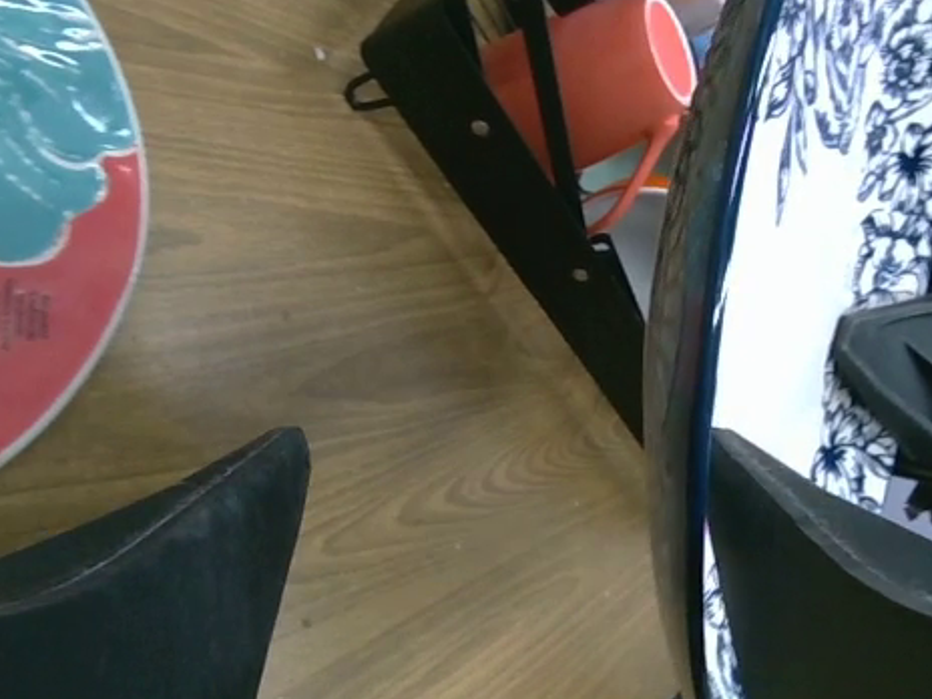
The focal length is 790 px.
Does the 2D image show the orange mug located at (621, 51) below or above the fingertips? above
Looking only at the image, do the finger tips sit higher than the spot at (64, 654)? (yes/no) yes
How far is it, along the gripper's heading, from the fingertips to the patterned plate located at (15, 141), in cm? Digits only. 11.6
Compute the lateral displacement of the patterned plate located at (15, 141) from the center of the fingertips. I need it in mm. 149 left
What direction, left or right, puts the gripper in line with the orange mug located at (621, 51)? right
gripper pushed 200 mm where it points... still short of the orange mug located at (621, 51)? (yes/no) yes
